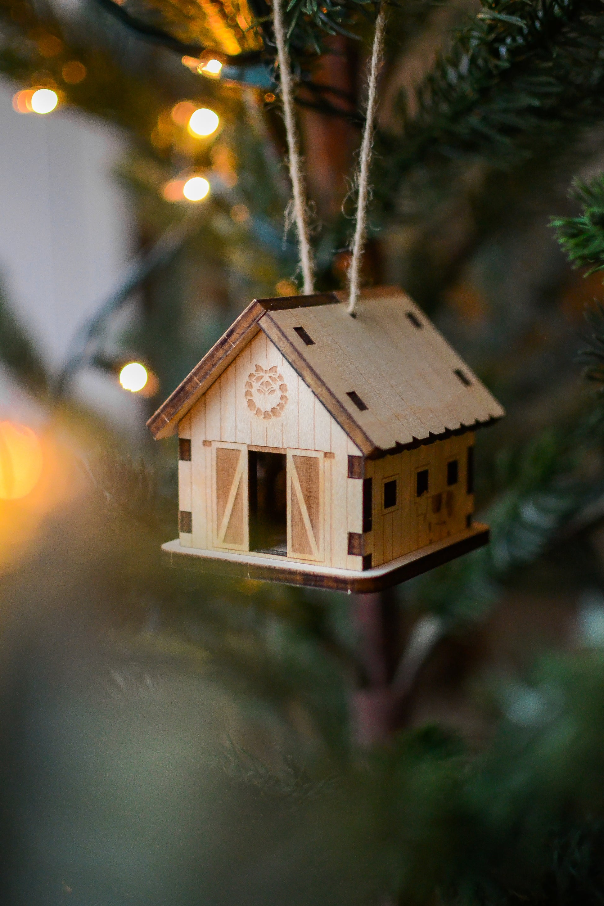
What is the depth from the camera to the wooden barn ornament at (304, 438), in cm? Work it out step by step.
Opposite edges: (150, 418), (503, 416)
Physical span across the view ≈ 9.0 cm
Span in pixels = √((503 - 150)² + (418 - 416)²) = 353 px
Focal length ≈ 2290 px
Depth = focal length · physical span / span in pixels = 2290 · 9.0 / 353 = 58.4 cm
